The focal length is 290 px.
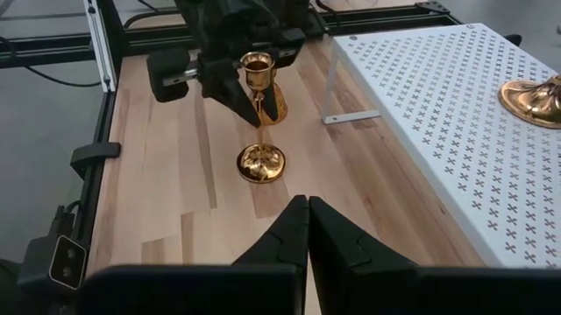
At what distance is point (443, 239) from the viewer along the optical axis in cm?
32.8

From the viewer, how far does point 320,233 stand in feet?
0.256

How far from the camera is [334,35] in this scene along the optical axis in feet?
2.079

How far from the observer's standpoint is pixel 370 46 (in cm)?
33.4

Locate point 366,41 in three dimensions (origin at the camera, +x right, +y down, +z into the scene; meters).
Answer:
(0.103, -0.142, 0.341)

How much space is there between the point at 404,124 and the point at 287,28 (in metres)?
0.183

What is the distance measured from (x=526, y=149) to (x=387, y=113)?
0.379 feet

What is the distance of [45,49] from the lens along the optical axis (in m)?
0.533

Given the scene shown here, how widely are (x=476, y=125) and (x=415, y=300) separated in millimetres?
270

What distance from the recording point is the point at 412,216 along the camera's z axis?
346 millimetres

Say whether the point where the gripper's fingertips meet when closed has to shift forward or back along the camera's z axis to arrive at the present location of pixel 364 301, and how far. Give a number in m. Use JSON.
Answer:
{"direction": "back", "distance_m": 0.058}

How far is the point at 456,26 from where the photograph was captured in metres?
0.373

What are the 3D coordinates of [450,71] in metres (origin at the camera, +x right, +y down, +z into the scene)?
(0.184, -0.096, 0.306)

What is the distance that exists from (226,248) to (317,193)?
0.130 m

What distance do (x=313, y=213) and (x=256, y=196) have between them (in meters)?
0.277

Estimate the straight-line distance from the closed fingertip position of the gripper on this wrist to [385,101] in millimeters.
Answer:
198

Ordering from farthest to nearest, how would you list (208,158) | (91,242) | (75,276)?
(208,158) > (91,242) > (75,276)

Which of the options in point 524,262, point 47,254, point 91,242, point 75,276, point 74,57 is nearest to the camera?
point 524,262

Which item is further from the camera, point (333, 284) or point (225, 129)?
point (225, 129)

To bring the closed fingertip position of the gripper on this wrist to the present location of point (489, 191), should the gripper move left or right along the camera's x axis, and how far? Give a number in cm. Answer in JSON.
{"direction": "right", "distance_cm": 14.2}

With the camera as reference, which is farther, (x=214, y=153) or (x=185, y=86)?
(x=214, y=153)

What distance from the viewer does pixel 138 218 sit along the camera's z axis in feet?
1.098

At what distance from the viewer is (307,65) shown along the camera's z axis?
551 mm

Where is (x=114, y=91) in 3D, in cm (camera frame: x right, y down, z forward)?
(-28.7, -11.7, 48.4)

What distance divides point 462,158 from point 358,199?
0.150 metres

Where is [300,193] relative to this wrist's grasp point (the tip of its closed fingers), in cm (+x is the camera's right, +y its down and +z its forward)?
(1.3, 2.5, 25.4)

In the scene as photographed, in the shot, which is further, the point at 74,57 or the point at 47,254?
the point at 74,57
